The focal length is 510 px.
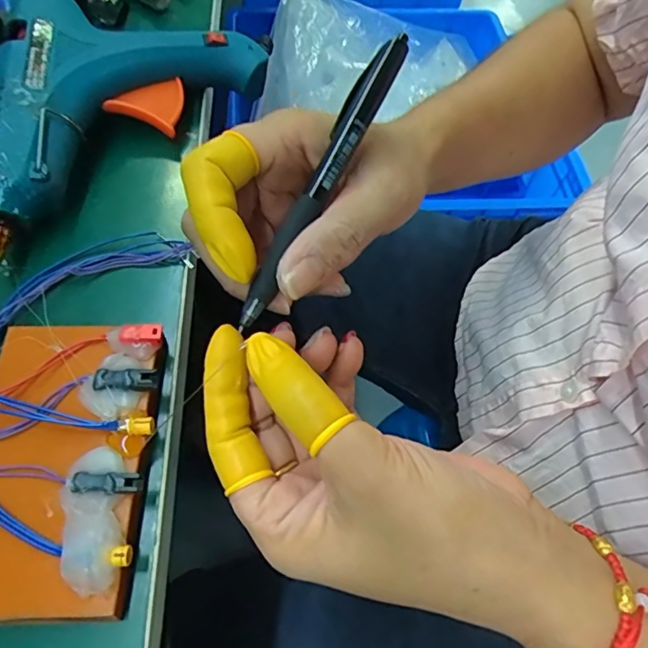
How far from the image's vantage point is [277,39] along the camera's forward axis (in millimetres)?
715

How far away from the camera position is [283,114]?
0.703 ft

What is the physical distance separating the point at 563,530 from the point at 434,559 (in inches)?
2.32

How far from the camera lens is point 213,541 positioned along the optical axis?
43.2 cm

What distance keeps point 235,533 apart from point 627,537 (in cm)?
29.4

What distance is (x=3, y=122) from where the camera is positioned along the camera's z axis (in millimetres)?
267

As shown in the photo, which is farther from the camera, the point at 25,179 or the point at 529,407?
the point at 529,407

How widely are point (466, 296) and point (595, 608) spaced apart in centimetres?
28.7

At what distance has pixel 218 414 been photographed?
204mm

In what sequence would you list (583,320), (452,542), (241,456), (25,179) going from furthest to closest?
(583,320), (25,179), (241,456), (452,542)

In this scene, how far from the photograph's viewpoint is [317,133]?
0.214 meters

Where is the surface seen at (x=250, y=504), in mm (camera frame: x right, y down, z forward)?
(-28, 67, 193)

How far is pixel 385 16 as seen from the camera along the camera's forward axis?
793 millimetres

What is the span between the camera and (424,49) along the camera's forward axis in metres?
0.805

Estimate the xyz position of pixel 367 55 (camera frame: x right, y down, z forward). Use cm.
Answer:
(6.5, -40.7, 76.7)

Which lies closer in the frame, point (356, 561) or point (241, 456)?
point (356, 561)

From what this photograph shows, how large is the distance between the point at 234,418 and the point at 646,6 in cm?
30.9

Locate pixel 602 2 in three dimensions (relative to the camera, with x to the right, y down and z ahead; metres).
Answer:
(0.164, -0.190, 0.301)

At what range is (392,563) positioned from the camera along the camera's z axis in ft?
0.559

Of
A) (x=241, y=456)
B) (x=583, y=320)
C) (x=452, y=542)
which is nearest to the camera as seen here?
(x=452, y=542)

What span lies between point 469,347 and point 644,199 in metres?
0.190

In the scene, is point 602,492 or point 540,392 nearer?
point 602,492

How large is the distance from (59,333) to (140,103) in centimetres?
15.5
